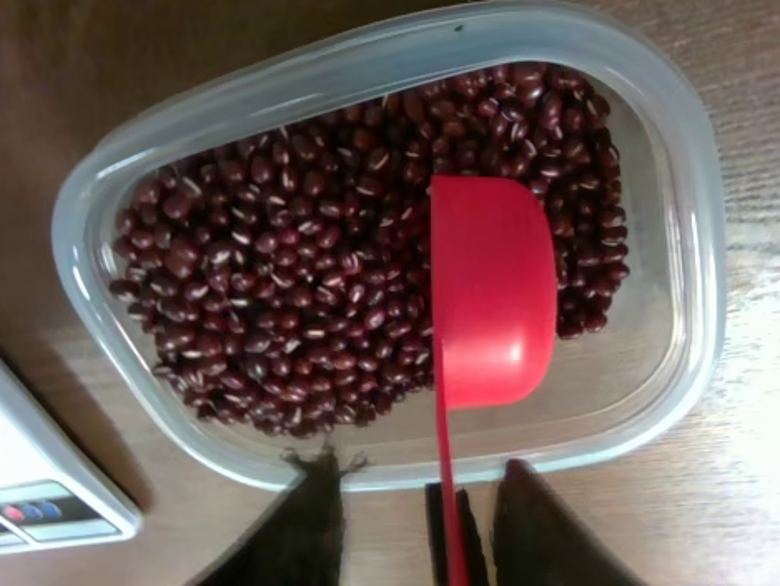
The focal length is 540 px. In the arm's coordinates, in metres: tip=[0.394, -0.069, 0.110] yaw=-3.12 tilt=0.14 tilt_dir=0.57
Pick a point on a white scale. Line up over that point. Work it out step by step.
White scale: at (4, 491)
Where the gripper would land: (445, 360)
Error right in the image ~ -0.244 m
Error up in the image ~ -0.162 m
Image right, in the arm's axes = (cos(yaw), sin(yaw)) = (cos(-3.12), sin(-3.12)) = (-1.000, -0.022)
Image up, in the arm's axes = (-sin(yaw), cos(yaw)) = (0.022, -1.000)
Move = error right * image right + error up * image up = -0.244 * (-1.000, -0.022) + (-0.162) * (0.022, -1.000) = (0.240, 0.167) m
New position = tip + move = (0.394, -0.069) + (0.240, 0.167) = (0.634, 0.098) m
Distance to move = sqrt(0.240**2 + 0.167**2) = 0.292 m
Lined up before the move (within 0.02 m)? 0.292 >= 0.02, so no
